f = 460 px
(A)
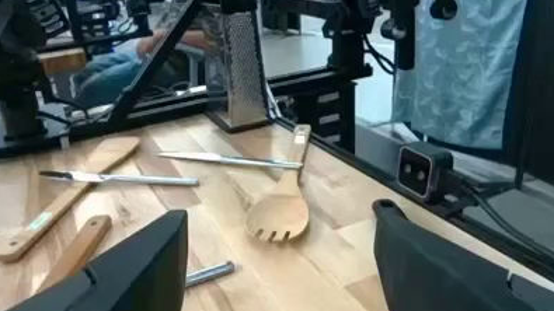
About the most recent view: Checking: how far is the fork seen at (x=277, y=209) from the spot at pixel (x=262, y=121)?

The distance is about 28.3 cm.

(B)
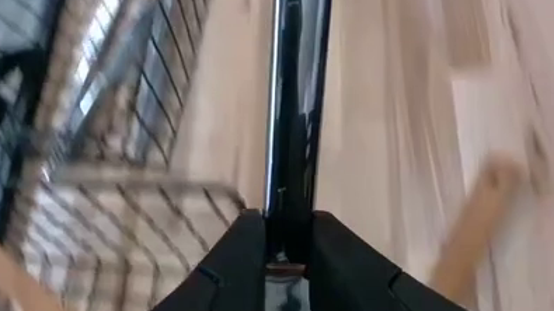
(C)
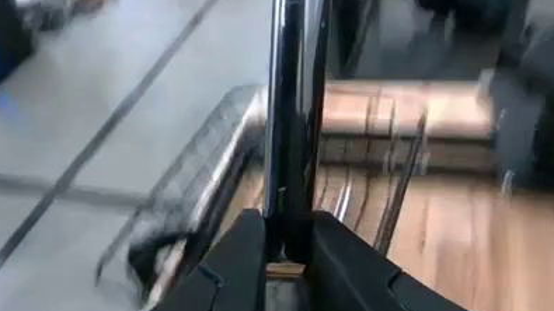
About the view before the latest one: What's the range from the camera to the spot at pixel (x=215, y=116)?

42.4 cm, roughly.

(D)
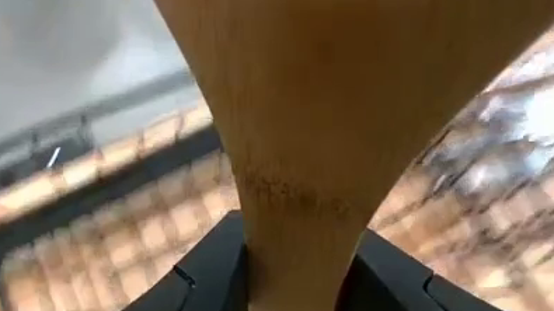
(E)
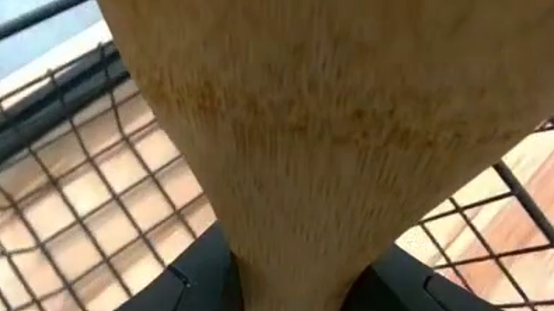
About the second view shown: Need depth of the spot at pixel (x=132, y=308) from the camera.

Roughly 36.5 cm.

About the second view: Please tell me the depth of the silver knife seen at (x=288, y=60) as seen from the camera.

Close to 9.5 cm.

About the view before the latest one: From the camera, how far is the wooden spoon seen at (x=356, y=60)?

I'd estimate 5.9 cm.

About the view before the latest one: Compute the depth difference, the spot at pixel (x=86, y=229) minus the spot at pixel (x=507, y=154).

Looks like -8.6 cm.

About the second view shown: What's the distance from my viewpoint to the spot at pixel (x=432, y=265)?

That's 33.0 cm.

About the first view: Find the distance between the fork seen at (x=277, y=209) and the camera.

46.1 cm or so.

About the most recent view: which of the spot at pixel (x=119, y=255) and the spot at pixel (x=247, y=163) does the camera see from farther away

I'd go with the spot at pixel (x=119, y=255).

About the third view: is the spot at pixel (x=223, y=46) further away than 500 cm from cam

nope

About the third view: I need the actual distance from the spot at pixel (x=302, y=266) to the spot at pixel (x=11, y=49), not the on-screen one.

Around 346.8 cm.

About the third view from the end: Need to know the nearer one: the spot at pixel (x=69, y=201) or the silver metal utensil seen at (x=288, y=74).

The silver metal utensil seen at (x=288, y=74) is in front.

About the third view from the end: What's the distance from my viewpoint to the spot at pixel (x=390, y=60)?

Around 215.8 cm.

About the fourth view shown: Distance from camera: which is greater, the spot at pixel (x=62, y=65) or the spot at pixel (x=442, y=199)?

The farther one is the spot at pixel (x=62, y=65).

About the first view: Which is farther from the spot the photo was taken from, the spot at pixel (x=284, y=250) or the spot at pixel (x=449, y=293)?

I think the spot at pixel (x=284, y=250).

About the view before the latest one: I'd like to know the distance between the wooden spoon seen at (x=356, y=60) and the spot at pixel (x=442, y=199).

About 34.5 cm.

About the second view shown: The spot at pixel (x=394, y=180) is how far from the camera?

The depth is 36.2 cm.

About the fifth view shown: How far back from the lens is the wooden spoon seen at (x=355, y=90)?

5.7 cm or so.

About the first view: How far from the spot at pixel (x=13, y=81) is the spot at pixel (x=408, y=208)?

The distance is about 57.4 cm.

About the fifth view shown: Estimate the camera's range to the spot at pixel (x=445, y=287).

Looks like 7.1 cm.

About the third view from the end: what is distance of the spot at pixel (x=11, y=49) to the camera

Roughly 296.5 cm.

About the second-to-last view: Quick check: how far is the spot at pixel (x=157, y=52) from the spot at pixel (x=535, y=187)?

It comes to 118.6 cm.

